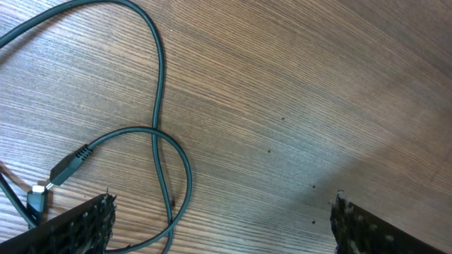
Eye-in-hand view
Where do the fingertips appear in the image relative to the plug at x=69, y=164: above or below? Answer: Below.
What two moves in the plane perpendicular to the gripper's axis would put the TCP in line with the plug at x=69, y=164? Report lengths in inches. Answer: 5.6 inches left / 1.9 inches down.
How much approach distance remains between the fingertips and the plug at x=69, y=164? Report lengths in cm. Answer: Roughly 10.0 centimeters.
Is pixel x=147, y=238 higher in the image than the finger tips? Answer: No.
